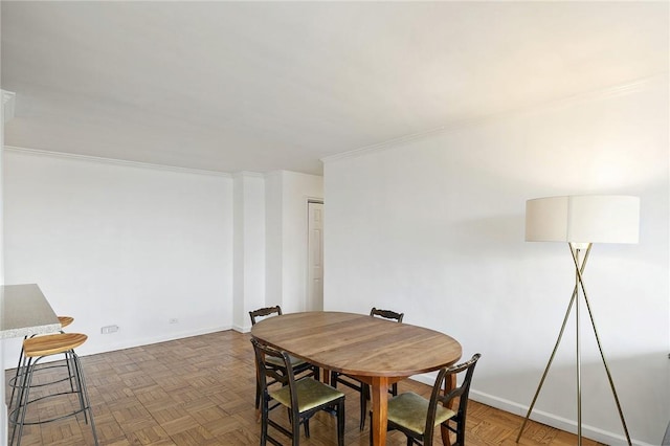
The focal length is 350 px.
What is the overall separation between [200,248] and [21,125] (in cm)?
255

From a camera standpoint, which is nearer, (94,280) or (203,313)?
(94,280)

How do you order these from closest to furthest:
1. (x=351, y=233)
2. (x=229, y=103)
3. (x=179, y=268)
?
(x=229, y=103), (x=351, y=233), (x=179, y=268)

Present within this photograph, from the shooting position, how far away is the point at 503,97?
8.09 ft

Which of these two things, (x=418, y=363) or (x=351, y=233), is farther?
(x=351, y=233)

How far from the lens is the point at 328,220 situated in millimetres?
4328

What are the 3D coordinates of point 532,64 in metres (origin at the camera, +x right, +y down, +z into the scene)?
(1.11, -0.89, 1.98)

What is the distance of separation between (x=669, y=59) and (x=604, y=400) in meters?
2.12

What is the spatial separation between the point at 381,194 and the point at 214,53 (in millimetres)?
2255

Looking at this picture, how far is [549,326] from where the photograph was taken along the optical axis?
2.58 meters

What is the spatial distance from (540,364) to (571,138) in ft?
5.45

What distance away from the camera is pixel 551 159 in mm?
2578

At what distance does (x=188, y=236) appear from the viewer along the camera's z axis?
503 centimetres

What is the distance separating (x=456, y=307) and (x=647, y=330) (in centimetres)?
126

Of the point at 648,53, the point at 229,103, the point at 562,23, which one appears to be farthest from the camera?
the point at 229,103

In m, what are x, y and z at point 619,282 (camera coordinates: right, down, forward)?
(1.86, 0.39, 2.30)

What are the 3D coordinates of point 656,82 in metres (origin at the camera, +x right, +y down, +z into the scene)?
(1.97, -0.86, 2.15)

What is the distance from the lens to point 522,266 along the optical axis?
2.70 m

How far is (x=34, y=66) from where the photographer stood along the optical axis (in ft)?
6.61

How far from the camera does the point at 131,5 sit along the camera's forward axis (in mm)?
1480

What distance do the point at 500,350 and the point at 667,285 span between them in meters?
1.17

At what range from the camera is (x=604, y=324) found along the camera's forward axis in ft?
7.75
